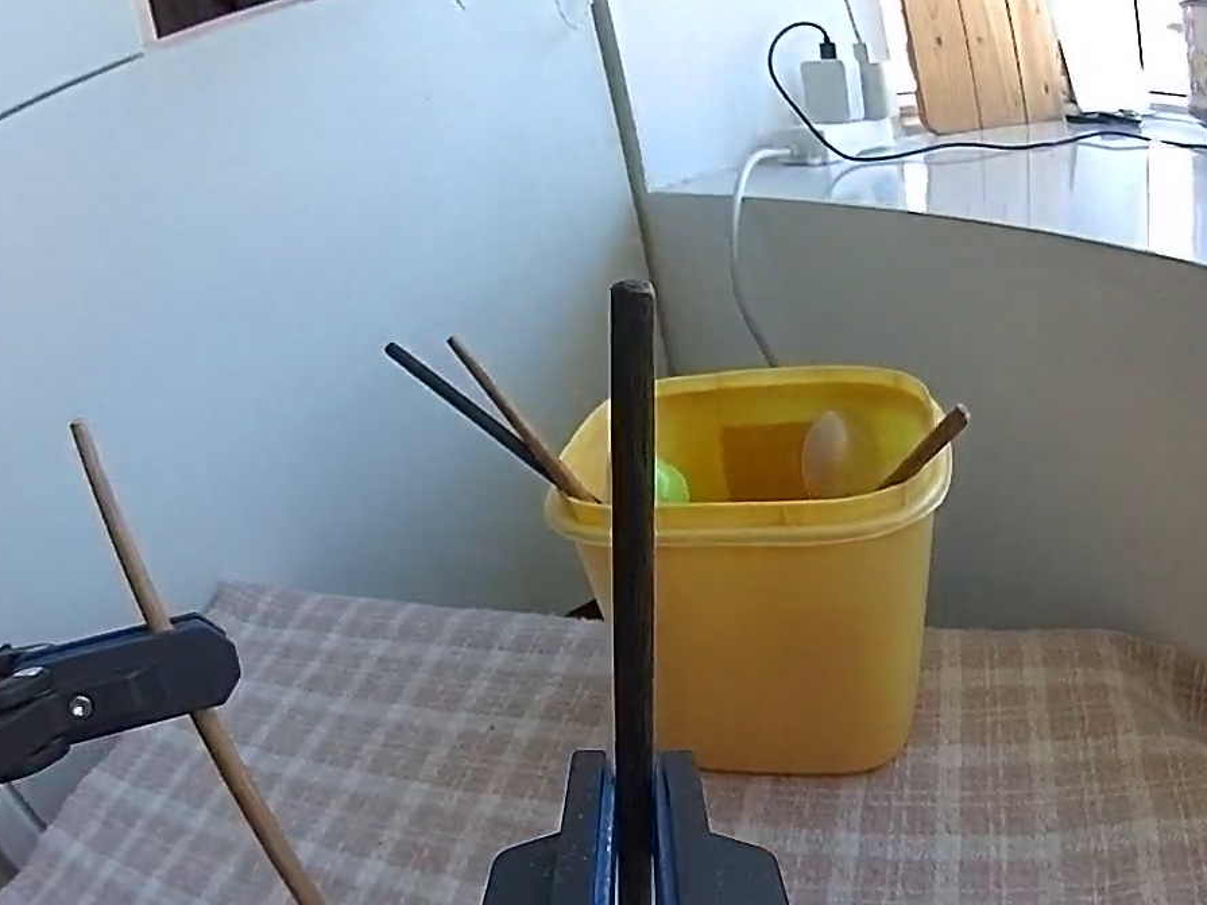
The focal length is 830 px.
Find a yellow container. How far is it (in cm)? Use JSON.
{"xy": [786, 598], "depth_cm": 27.7}
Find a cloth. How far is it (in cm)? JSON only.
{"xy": [1094, 811], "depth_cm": 28.4}
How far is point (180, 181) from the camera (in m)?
0.415
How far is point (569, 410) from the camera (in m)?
0.636
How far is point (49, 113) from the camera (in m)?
0.350
